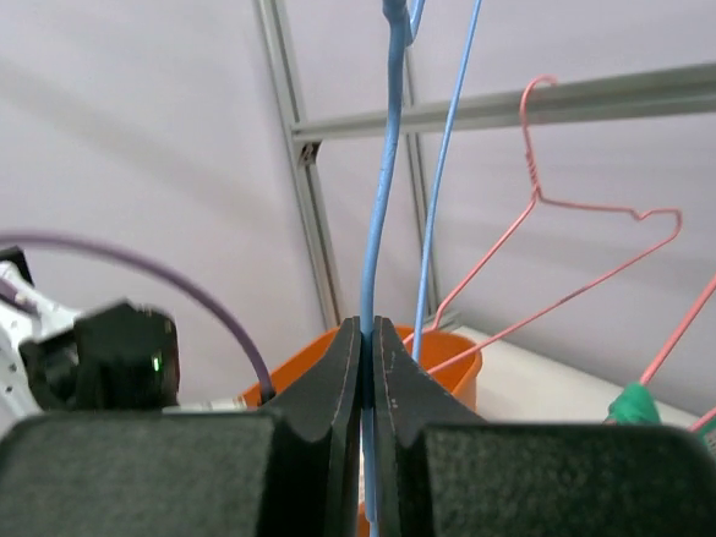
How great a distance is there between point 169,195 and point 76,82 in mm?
203

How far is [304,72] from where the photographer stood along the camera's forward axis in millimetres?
895

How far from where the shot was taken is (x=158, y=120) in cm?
77.2

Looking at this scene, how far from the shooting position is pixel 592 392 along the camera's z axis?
79.5 centimetres

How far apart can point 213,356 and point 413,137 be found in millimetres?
614

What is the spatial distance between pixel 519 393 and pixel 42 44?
912mm

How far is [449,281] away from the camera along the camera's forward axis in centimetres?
112.9

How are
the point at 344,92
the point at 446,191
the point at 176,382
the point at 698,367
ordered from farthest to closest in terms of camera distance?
the point at 446,191 > the point at 344,92 > the point at 698,367 > the point at 176,382

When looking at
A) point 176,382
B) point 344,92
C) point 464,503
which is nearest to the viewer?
point 464,503

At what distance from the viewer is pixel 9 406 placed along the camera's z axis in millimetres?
524

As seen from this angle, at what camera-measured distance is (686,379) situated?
72.3 cm

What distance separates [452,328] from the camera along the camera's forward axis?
1081 millimetres

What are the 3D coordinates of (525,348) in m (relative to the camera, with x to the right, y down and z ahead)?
(0.348, 0.165, 0.976)

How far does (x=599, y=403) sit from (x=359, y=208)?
0.582 meters

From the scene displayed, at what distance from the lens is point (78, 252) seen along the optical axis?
0.747 m

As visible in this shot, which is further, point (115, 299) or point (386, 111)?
point (115, 299)

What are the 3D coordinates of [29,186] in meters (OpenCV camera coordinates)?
(-0.477, -0.119, 0.703)

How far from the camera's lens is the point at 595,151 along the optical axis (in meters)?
0.721

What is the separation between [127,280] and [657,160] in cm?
83.0

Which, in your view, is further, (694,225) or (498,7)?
(498,7)

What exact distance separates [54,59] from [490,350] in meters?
0.896

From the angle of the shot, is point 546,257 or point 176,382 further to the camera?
point 546,257

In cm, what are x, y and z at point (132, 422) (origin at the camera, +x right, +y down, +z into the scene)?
(-1.6, 1.1, 3.4)
